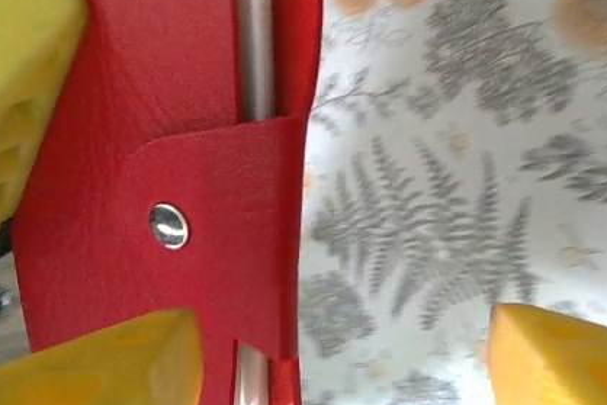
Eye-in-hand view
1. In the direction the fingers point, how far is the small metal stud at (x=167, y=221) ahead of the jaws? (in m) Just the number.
0.026
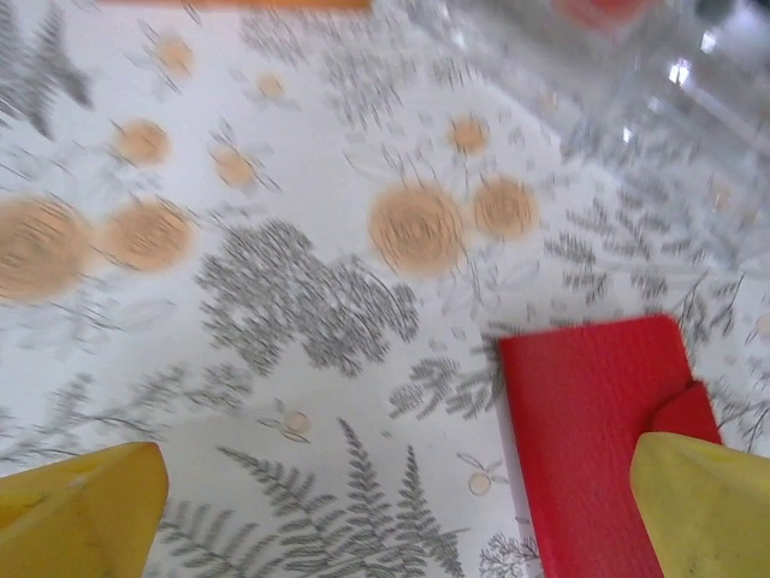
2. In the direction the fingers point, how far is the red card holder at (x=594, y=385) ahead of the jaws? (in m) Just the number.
0.079
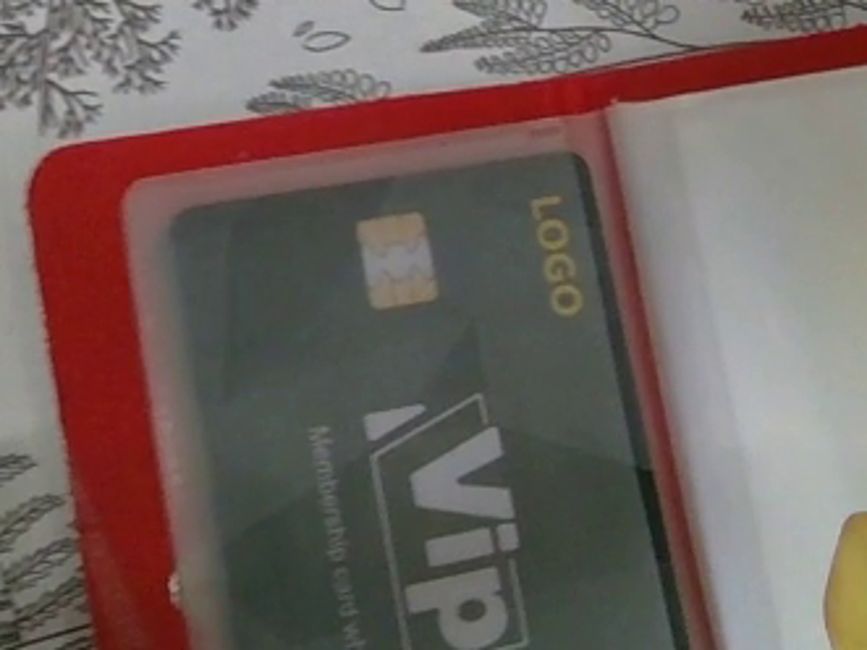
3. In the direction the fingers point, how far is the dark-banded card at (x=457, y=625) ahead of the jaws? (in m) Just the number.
0.020
